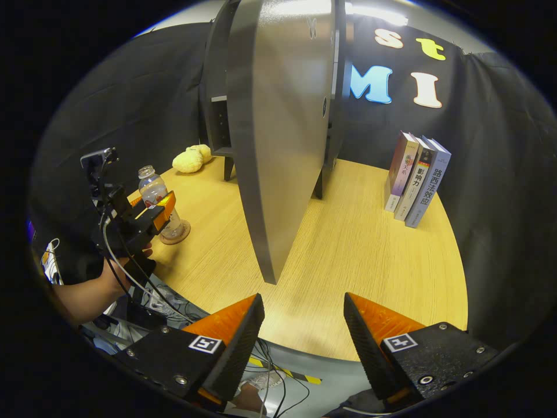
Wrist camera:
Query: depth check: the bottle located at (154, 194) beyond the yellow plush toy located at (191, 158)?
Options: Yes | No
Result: No
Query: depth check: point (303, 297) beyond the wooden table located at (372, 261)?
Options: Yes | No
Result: No
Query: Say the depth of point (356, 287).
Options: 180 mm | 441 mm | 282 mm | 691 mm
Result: 282 mm
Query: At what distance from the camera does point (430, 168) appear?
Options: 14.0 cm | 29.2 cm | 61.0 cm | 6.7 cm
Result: 29.2 cm
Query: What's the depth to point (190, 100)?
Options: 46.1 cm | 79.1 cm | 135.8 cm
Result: 79.1 cm
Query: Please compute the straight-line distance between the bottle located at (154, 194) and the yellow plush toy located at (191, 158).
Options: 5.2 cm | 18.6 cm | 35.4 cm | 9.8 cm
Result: 35.4 cm
